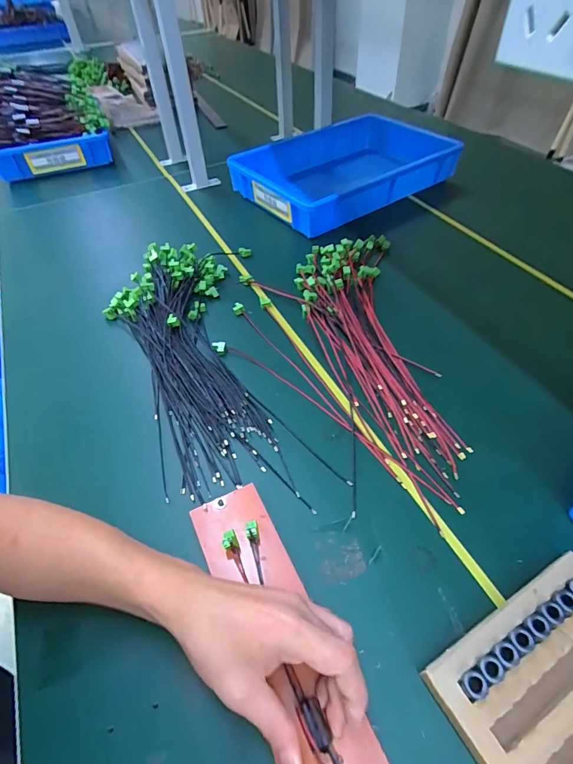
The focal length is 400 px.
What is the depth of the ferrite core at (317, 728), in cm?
28.9
